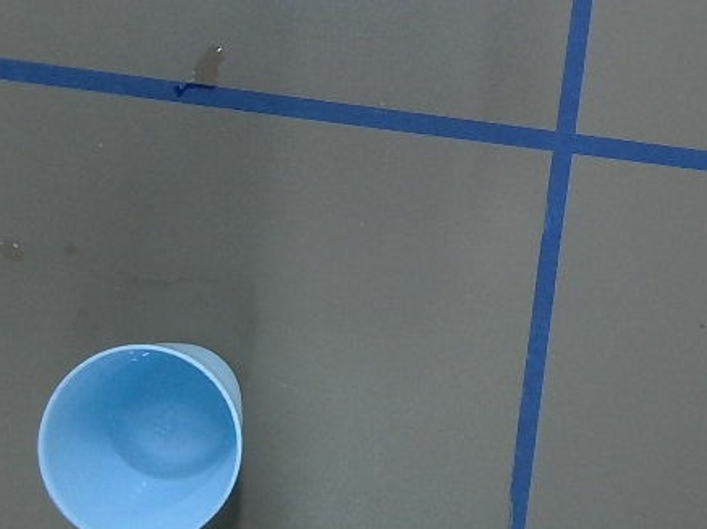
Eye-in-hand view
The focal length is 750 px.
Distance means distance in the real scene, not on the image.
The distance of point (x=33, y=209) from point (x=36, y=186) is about 0.01 m.
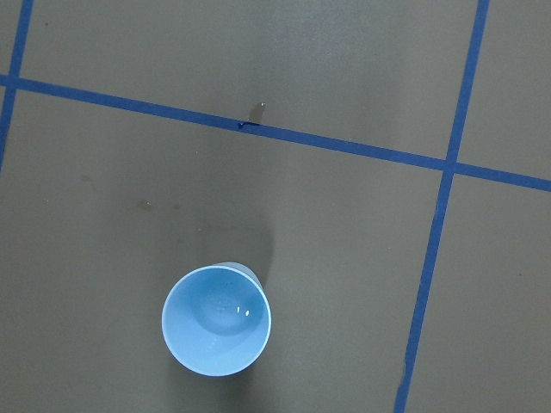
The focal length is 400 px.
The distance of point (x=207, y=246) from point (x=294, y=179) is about 0.10 m.
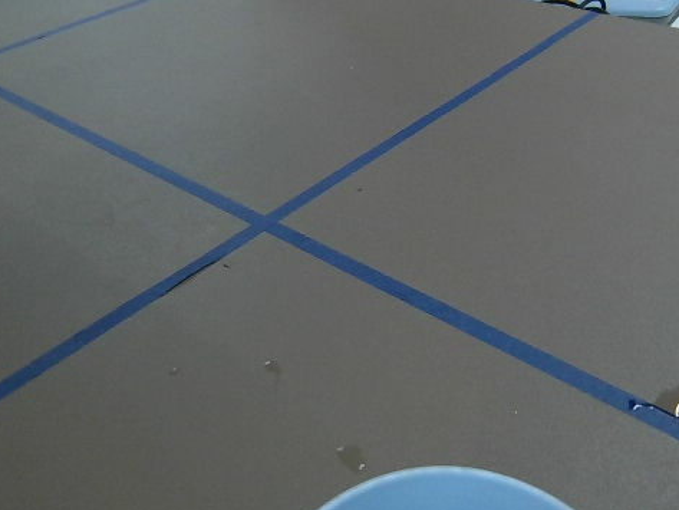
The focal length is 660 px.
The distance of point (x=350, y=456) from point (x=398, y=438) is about 0.02 m.
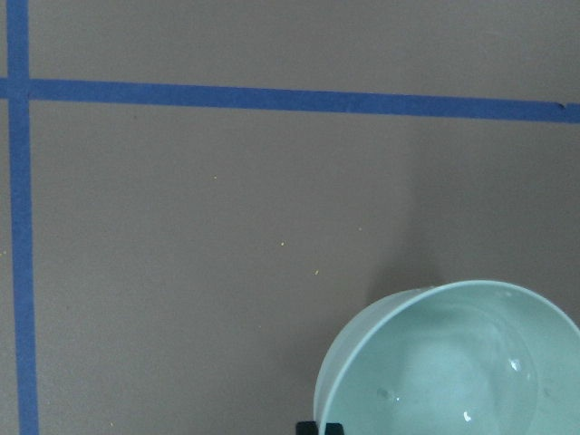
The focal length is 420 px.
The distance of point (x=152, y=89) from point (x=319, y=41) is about 0.09 m.
